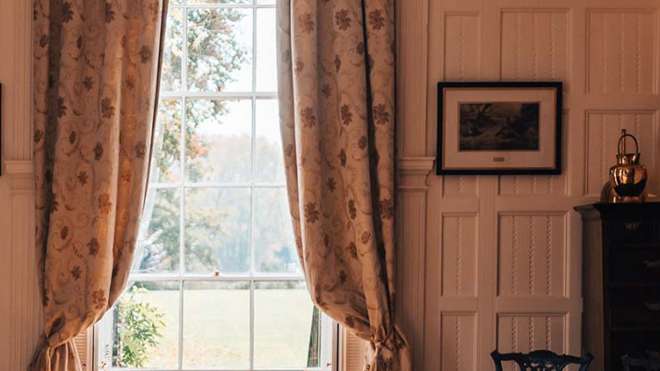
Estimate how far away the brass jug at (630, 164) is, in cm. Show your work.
Edges: (623, 129), (623, 200)
Real span ≈ 36.0 cm
Span in the image = 200 - 129 = 71 px
Focal length ≈ 1340 px
Distance from the camera = focal length · real span / span in the image = 1340 · 36.0 / 71 = 679.4 cm
